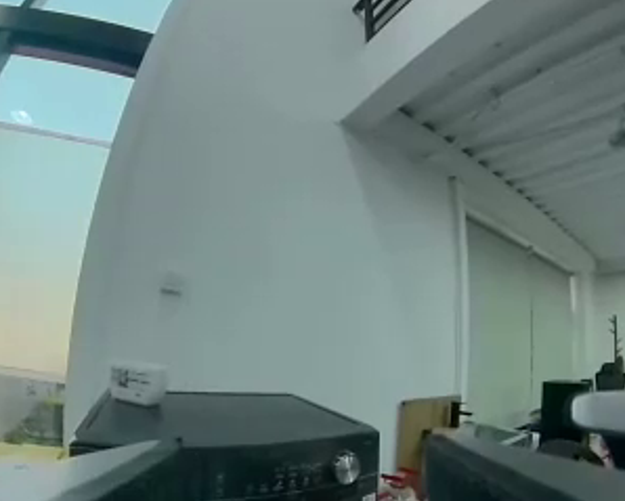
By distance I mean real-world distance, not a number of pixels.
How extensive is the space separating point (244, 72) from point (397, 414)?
2.260 metres

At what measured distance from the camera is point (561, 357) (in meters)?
3.618

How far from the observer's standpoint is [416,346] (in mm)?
1959

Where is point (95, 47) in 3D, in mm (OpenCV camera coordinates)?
(-1334, -1302, 1591)

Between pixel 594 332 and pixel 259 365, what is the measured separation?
5.402m

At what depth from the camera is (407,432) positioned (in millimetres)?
1761

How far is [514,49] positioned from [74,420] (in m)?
2.882

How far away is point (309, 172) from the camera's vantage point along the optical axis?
1.804 m

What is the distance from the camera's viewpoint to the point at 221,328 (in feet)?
4.481

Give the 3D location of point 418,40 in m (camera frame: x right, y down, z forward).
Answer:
(0.539, -1.089, 1.456)

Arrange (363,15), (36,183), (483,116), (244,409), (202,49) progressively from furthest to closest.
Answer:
1. (363,15)
2. (483,116)
3. (202,49)
4. (36,183)
5. (244,409)

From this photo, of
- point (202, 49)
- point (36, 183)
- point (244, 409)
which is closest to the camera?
point (244, 409)

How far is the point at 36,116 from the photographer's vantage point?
1.428 meters

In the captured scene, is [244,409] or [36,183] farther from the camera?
[36,183]

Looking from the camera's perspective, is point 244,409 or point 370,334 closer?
point 244,409

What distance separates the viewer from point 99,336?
43.16 inches

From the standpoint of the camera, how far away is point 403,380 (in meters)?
1.847

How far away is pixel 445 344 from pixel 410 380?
0.444 meters

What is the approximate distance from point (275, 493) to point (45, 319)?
4.849 feet

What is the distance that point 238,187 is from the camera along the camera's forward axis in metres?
1.559

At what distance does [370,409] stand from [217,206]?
54.91 inches

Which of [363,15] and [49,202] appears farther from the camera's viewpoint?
[363,15]

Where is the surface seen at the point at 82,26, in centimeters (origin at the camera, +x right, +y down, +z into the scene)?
(-143.6, -146.5, 154.7)
